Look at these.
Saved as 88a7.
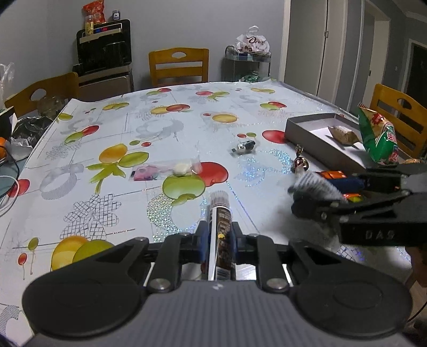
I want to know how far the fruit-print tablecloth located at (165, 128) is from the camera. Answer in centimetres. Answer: ~38.0 centimetres
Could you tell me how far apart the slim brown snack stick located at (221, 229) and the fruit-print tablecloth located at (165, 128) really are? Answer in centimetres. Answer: ~29.2 centimetres
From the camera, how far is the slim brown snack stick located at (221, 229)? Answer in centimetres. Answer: ~14.5 centimetres
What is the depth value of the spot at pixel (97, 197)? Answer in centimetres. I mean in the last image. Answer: ~22.3 centimetres
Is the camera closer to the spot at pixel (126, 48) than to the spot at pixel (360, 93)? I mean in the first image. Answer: yes
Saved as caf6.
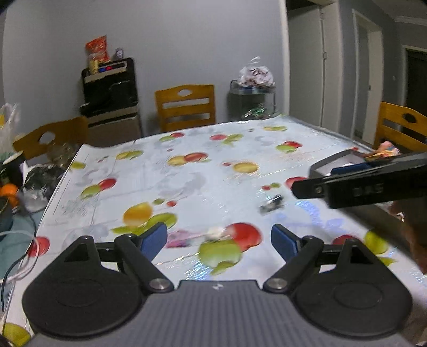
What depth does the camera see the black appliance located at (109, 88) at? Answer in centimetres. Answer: ~109.1 centimetres
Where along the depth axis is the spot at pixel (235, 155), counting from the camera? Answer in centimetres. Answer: ~49.6 centimetres
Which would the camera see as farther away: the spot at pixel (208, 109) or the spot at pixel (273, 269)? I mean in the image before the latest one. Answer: the spot at pixel (208, 109)
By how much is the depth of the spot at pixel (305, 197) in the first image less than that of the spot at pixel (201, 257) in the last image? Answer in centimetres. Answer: 6.2 centimetres
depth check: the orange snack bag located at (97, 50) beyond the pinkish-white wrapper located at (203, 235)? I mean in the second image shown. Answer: yes
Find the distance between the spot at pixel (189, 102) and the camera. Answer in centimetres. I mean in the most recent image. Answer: ~140.2 centimetres
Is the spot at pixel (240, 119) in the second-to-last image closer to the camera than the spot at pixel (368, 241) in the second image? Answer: no
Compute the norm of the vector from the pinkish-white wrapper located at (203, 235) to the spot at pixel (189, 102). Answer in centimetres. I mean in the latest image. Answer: ~132.0 centimetres
